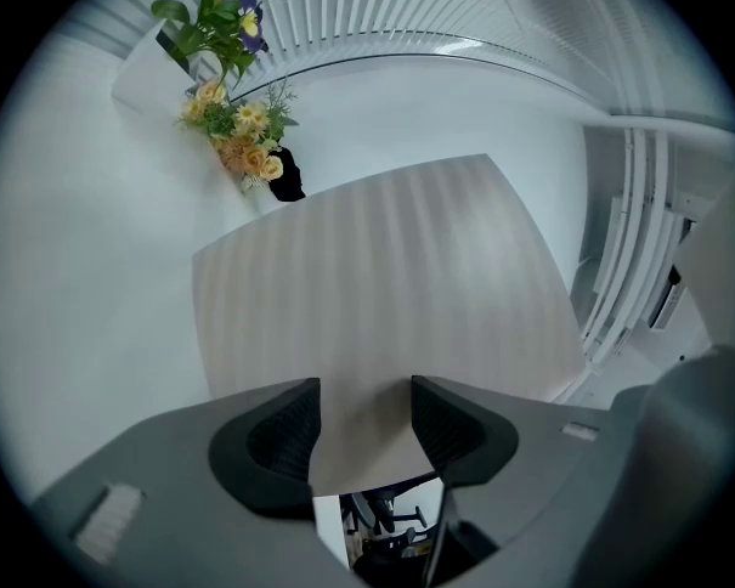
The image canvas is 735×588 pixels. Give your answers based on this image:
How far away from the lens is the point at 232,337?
0.12m

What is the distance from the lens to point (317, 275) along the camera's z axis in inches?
4.52

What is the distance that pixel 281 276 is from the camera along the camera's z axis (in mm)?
118

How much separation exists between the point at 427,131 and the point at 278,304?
74.8 cm

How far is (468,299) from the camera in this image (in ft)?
0.33

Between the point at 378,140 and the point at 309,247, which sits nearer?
the point at 309,247

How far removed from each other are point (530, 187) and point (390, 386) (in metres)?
1.14

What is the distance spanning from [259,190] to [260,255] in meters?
0.35

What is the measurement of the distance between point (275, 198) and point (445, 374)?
21.59 inches

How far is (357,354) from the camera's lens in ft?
0.34

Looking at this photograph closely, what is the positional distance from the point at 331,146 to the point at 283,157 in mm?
163

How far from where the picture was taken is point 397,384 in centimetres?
9.8

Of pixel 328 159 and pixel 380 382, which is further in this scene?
pixel 328 159

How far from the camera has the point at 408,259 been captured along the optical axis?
10.8 cm

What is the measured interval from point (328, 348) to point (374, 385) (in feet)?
0.11

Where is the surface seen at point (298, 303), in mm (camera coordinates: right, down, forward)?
(-44, 6, 114)

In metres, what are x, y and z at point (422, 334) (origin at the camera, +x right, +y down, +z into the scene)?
(0.031, 0.023, 0.101)

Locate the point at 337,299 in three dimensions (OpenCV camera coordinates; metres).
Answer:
(-0.018, 0.003, 0.111)

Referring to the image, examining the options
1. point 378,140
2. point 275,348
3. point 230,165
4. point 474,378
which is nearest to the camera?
point 474,378

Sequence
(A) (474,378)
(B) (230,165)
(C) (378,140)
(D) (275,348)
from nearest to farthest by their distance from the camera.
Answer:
(A) (474,378) → (D) (275,348) → (B) (230,165) → (C) (378,140)

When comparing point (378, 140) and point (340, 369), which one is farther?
point (378, 140)

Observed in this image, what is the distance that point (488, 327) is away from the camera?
95 mm

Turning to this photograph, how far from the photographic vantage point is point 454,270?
10.3 cm
